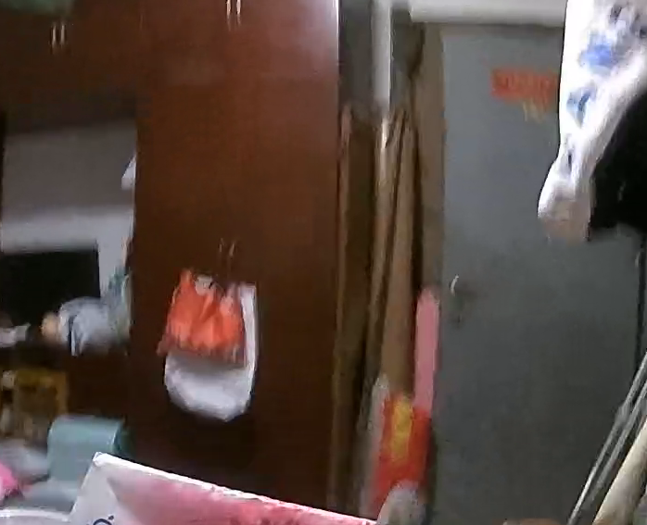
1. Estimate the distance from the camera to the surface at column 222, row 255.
About 2.43 meters
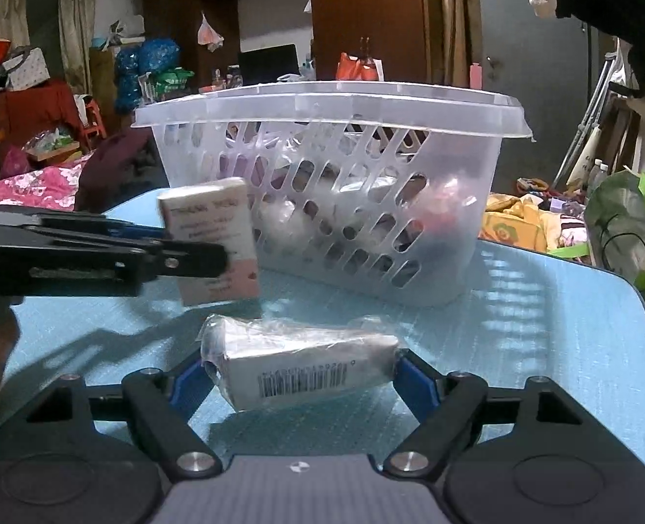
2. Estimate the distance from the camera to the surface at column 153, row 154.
About 1.05 meters
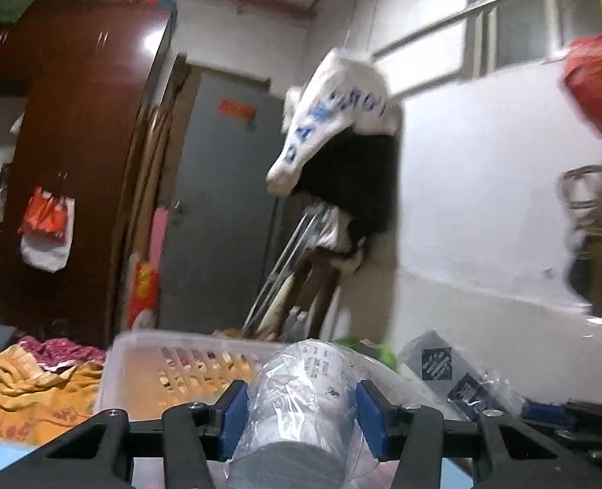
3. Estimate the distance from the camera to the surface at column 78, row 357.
About 0.95 meters
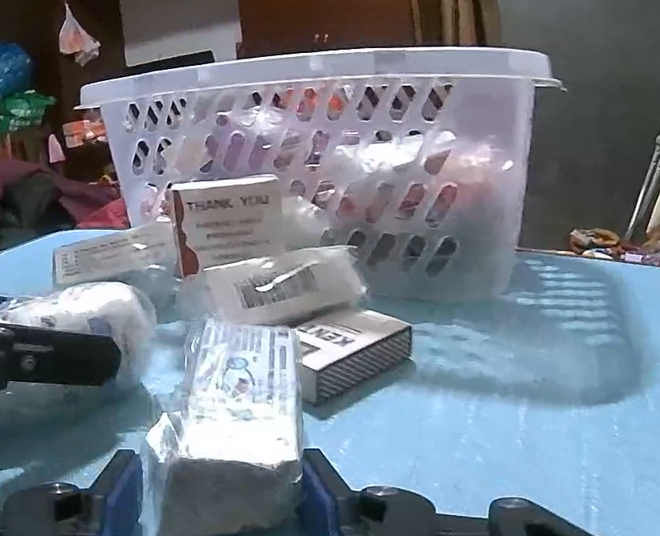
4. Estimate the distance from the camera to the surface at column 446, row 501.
About 0.16 meters
